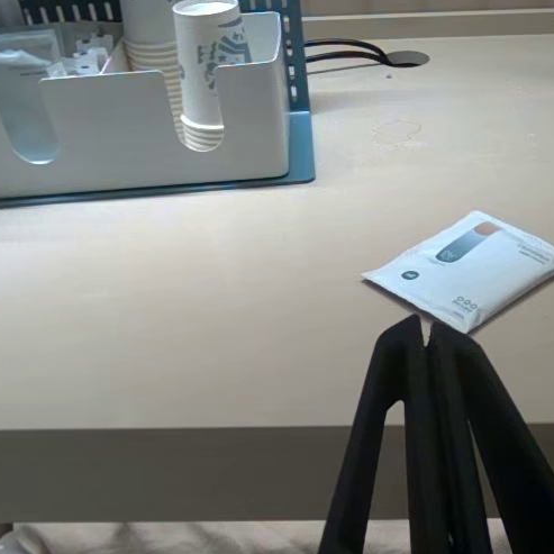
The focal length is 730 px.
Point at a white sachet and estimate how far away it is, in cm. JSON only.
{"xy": [483, 262], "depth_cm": 54.8}
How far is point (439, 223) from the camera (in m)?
0.60
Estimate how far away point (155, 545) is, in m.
0.78
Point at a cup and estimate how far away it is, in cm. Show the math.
Location: (205, 15)
Opposite edges: (181, 64), (249, 56)
Size in the image = sqrt((249 - 181)**2 + (64 - 56)**2) = 68 px
Real size ~ 5.7 cm
Depth = focal length * real size / size in the image = 730 * 5.7 / 68 = 61.2 cm
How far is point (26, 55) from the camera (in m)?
0.60
